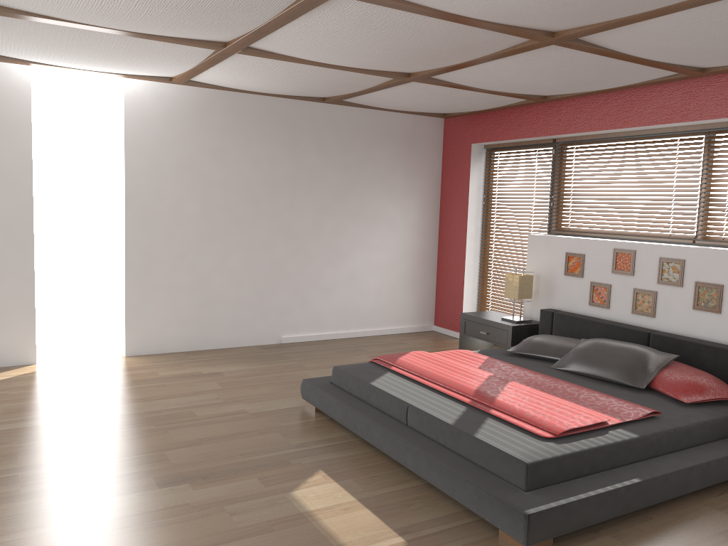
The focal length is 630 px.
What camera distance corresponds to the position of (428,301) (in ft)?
23.7

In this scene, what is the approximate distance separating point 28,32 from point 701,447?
448 centimetres

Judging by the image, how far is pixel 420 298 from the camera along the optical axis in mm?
7172

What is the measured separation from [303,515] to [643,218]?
3809 millimetres

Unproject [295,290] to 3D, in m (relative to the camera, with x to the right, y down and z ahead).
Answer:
(-0.69, 0.18, 6.37)

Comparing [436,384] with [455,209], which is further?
[455,209]

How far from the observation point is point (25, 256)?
5116mm

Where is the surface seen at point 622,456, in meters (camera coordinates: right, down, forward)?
(1.26, 0.89, 3.08)

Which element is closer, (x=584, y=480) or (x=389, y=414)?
(x=584, y=480)

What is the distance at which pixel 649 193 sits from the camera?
203 inches

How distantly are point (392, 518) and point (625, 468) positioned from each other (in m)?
1.17

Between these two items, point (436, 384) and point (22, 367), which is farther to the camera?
point (22, 367)

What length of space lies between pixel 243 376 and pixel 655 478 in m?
3.18

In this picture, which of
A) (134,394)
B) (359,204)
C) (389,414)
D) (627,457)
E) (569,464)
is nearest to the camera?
(569,464)

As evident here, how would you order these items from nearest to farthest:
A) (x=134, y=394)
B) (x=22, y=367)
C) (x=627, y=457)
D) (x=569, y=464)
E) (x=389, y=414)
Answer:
(x=569, y=464)
(x=627, y=457)
(x=389, y=414)
(x=134, y=394)
(x=22, y=367)

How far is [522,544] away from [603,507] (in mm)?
454

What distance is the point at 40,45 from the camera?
3.98 metres

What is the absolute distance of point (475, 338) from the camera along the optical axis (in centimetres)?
611

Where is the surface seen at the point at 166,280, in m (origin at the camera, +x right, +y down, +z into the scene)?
(-1.79, 0.07, 5.71)

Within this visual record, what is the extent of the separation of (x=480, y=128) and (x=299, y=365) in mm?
3083

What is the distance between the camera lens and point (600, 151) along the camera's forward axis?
5550 mm

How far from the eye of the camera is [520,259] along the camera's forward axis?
20.9ft

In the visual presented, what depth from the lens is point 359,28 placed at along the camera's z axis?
3.35 metres
